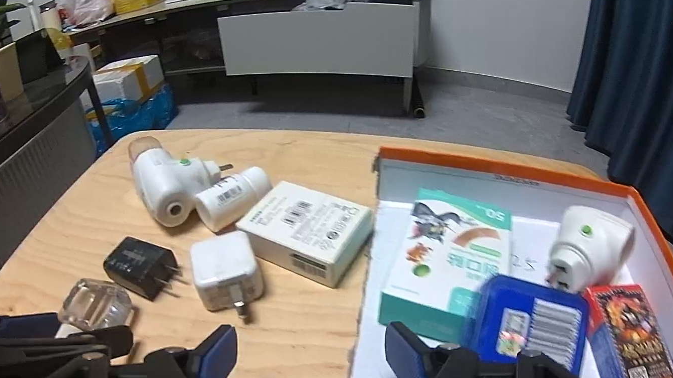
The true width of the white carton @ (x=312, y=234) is 8 centimetres.
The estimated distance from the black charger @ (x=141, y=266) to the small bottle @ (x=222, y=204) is 7 centimetres.
